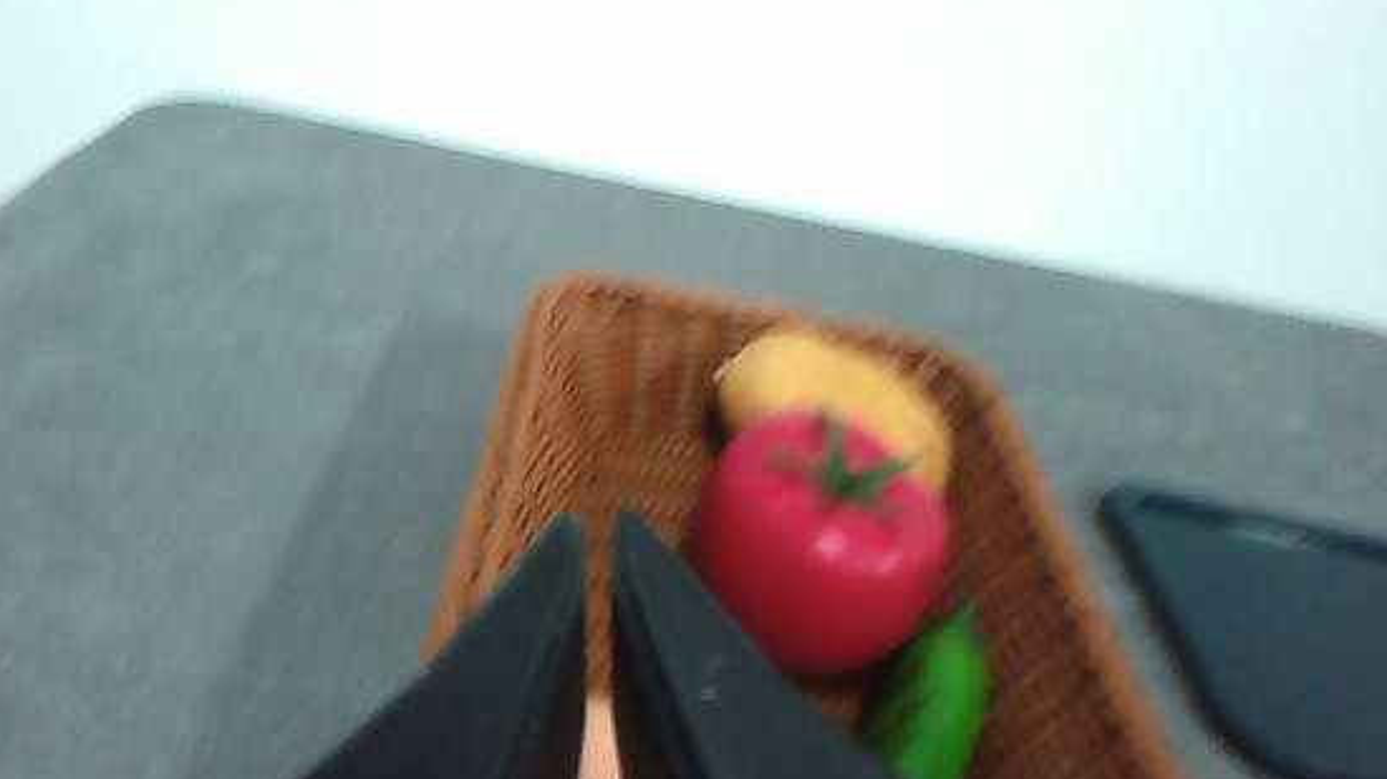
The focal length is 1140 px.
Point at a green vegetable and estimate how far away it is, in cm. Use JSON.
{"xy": [931, 704], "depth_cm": 33.7}
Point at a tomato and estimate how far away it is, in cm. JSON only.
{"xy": [820, 538], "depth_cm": 35.2}
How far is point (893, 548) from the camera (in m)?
0.353
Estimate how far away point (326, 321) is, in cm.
55.3
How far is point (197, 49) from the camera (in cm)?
75.7
